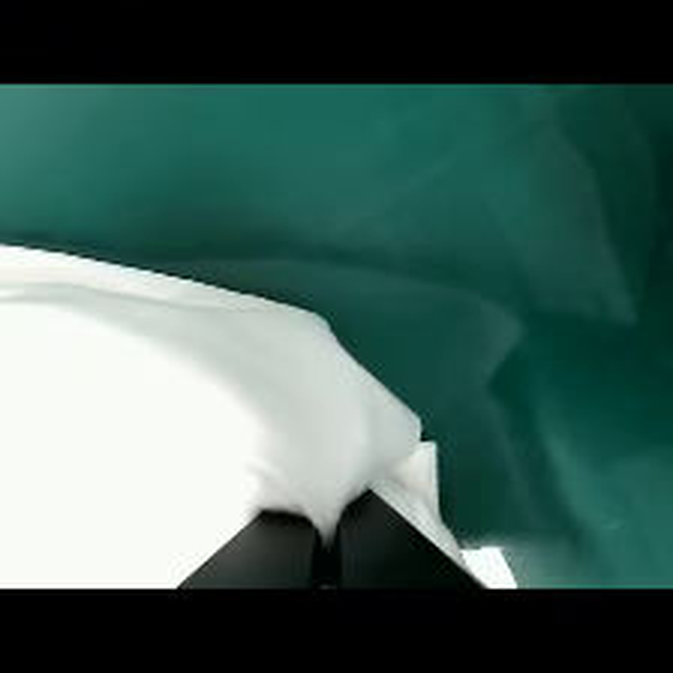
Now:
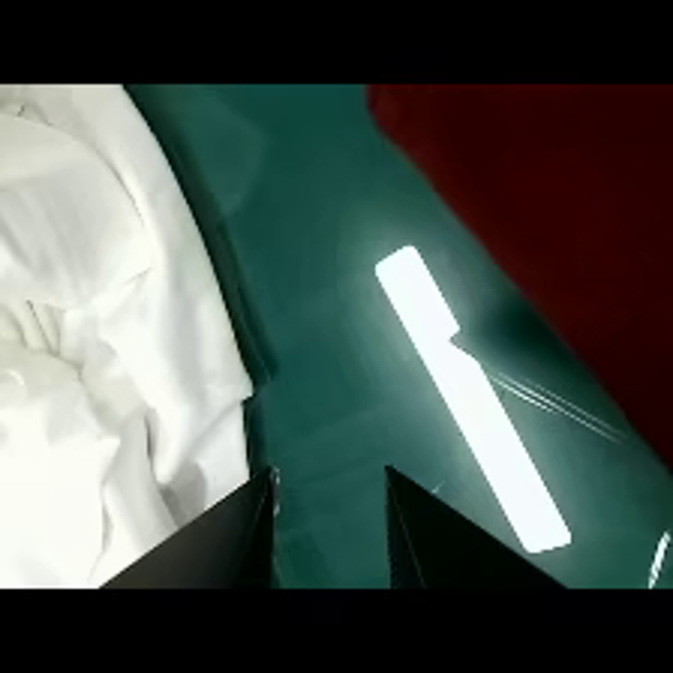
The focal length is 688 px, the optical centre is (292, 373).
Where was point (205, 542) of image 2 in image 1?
on the gripper
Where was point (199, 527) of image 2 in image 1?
on the gripper
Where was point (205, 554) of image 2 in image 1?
on the gripper
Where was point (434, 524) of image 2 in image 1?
on the gripper
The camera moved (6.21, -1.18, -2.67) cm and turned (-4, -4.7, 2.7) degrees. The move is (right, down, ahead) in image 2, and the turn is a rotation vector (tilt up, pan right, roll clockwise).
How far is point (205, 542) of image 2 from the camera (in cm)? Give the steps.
Match in image 1: it moves with the camera, so can't triangulate
Estimated depth ≈ 12.5 cm
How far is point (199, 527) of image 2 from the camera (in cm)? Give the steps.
Match in image 1: it moves with the camera, so can't triangulate
Estimated depth ≈ 13.2 cm
